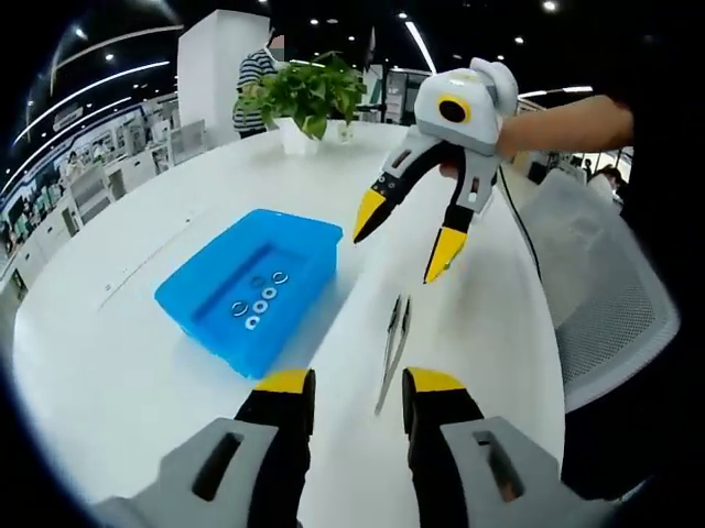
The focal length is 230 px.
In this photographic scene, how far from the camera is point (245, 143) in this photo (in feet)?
2.92

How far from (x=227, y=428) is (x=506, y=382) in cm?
21.6

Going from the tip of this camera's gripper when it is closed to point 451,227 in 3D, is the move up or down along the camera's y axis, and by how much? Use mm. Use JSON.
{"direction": "up", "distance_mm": 89}

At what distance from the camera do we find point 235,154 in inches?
28.28

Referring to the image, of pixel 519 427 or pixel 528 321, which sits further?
pixel 528 321

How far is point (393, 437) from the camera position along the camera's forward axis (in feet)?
0.43

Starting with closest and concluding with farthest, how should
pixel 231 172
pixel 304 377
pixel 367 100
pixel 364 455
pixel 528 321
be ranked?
pixel 304 377, pixel 364 455, pixel 528 321, pixel 231 172, pixel 367 100

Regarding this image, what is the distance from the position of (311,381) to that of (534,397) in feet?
0.68

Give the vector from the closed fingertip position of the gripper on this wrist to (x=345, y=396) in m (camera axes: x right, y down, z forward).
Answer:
(-0.013, 0.042, 0.042)

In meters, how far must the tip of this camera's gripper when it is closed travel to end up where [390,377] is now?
0.07

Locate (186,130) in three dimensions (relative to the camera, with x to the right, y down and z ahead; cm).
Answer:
(-175.2, -138.0, 159.9)

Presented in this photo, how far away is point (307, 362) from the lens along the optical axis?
0.583 feet

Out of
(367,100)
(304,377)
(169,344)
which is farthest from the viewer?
(367,100)

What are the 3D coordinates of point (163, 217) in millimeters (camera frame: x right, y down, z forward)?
(-407, -100, 355)

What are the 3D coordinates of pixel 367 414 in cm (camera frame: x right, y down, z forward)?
(0.7, 11.1, 14.7)

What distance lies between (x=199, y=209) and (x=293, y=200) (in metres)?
0.20

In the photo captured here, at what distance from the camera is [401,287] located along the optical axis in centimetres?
25.1

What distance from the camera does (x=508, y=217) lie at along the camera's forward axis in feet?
1.39

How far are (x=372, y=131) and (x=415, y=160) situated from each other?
1.16 m

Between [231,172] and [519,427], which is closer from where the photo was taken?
[519,427]

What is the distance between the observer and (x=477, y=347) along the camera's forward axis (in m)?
0.19

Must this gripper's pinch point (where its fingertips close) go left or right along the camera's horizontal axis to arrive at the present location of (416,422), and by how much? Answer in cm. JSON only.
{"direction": "right", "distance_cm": 1.7}

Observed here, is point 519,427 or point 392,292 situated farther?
point 392,292

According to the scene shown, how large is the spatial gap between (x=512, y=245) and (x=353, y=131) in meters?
0.69

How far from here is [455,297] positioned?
0.24 m

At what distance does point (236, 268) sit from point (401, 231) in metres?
0.23

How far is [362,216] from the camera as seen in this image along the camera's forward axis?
0.20m
